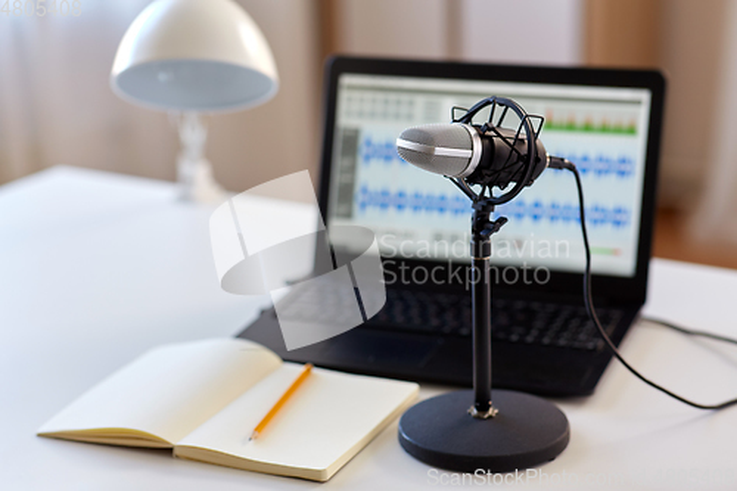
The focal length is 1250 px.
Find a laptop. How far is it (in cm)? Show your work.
Position in the image: (522, 246)
Endpoints: (239, 335), (658, 158)
Size in pixels = sqrt((658 - 239)^2 + (335 - 158)^2) = 455 px
Actual size ≈ 43.7 cm
Depth = focal length * actual size / size in pixels = 1250 * 43.7 / 455 = 120.1 cm
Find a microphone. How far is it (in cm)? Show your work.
Position in the image: (472, 152)
Endpoints: (397, 142), (547, 162)
Size in pixels = sqrt((547 - 397)^2 + (162 - 142)^2) = 151 px
Actual size ≈ 10.9 cm
Depth = focal length * actual size / size in pixels = 1250 * 10.9 / 151 = 90.2 cm
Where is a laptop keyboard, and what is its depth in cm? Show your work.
Position in the image: (503, 319)
Endpoints: (370, 319), (612, 331)
Size in pixels = sqrt((612 - 370)^2 + (331 - 319)^2) = 242 px
Actual size ≈ 22.5 cm
Depth = focal length * actual size / size in pixels = 1250 * 22.5 / 242 = 116.2 cm
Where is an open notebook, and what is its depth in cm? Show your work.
Position in the image: (230, 410)
Endpoints: (47, 422), (407, 407)
Size in pixels = sqrt((407 - 47)^2 + (422 - 407)^2) = 360 px
Actual size ≈ 29.1 cm
Depth = focal length * actual size / size in pixels = 1250 * 29.1 / 360 = 101.0 cm
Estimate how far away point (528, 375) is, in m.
1.058
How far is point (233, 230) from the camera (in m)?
1.084
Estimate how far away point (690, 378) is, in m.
1.064
